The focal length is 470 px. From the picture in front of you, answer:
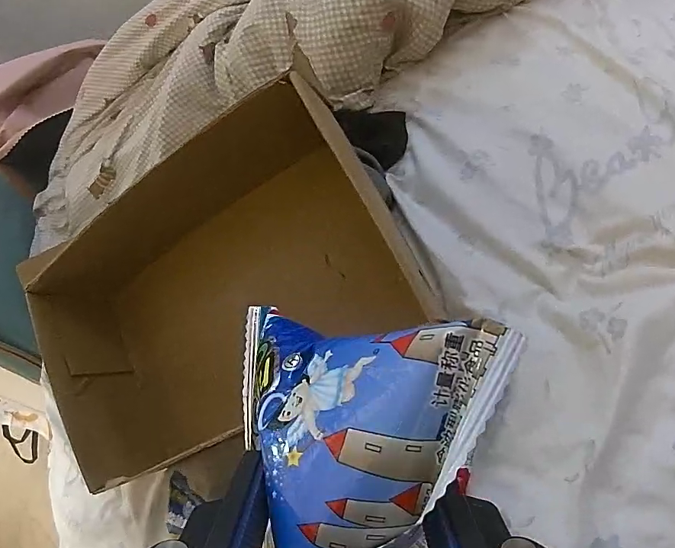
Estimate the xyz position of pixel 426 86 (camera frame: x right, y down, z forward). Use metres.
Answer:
(0.089, -0.193, 0.448)

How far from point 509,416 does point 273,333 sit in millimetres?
178

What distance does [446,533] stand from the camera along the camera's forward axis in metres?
0.08

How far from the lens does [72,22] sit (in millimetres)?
1295

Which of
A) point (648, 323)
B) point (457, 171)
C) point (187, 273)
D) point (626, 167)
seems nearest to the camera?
point (648, 323)

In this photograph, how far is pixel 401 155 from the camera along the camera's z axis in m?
0.41

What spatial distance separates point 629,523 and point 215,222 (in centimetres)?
37.5

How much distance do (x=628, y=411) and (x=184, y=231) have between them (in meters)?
0.36

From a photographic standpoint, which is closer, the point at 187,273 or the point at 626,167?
the point at 626,167

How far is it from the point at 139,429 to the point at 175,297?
122 millimetres

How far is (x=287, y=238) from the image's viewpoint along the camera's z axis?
14.69 inches

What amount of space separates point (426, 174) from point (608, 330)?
0.657ft

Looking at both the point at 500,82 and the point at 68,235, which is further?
the point at 68,235

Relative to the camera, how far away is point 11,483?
142.8cm

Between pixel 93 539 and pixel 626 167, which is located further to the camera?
pixel 93 539

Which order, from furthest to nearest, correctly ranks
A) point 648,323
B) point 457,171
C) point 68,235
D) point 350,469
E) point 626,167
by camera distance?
1. point 68,235
2. point 457,171
3. point 626,167
4. point 648,323
5. point 350,469

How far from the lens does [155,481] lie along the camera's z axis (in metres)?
0.37

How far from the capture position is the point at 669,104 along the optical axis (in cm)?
28.0

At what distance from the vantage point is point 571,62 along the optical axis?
0.36m

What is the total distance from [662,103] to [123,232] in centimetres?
43.5

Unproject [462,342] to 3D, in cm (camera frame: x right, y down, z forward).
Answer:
(2.7, 1.4, 9.7)

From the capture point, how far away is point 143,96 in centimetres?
66.4

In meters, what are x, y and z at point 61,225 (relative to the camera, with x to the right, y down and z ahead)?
(-0.509, -0.107, 0.765)
